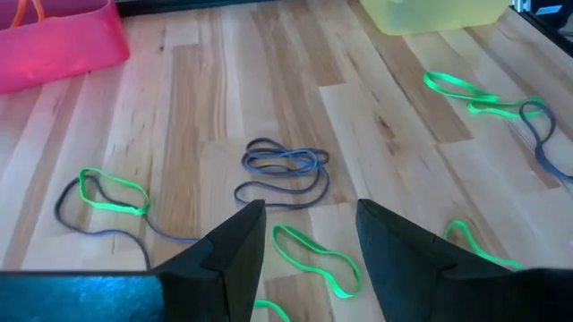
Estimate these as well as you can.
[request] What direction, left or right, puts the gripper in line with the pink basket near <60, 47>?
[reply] I'd say left.
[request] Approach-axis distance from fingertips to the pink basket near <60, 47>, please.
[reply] 235 mm.
